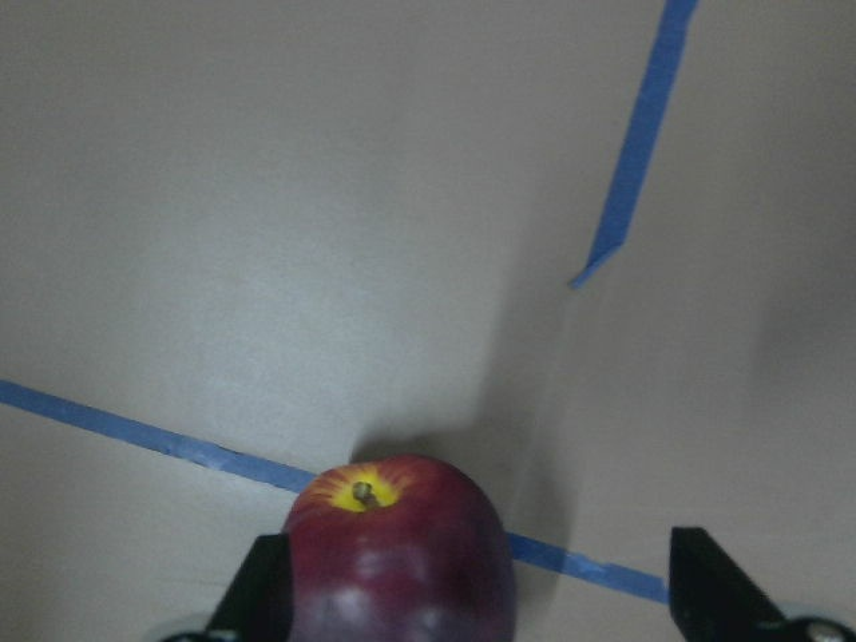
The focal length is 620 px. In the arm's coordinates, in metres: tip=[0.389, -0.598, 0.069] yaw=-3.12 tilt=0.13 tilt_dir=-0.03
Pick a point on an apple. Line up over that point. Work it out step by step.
Apple: at (403, 554)
Spot straight below the gripper: (483, 492)
Offset right in the image ≈ -0.021 m
Offset up in the image ≈ -0.009 m
Image right, in the arm's axes = (cos(yaw), sin(yaw)) = (cos(-3.12), sin(-3.12)) = (-1.000, -0.022)
Image up, in the arm's axes = (-sin(yaw), cos(yaw)) = (0.022, -1.000)
Move = offset right · image right + offset up · image up = -0.021 · (-1.000, -0.022) + (-0.009) · (0.022, -1.000) = (0.021, 0.009) m
Target = tip + move = (0.389, -0.598) + (0.021, 0.009) = (0.410, -0.589) m
Length of the move = √(0.021² + 0.009²) = 0.023 m
Already lined up (within 0.02 m)? 0.023 ≥ 0.02, so no
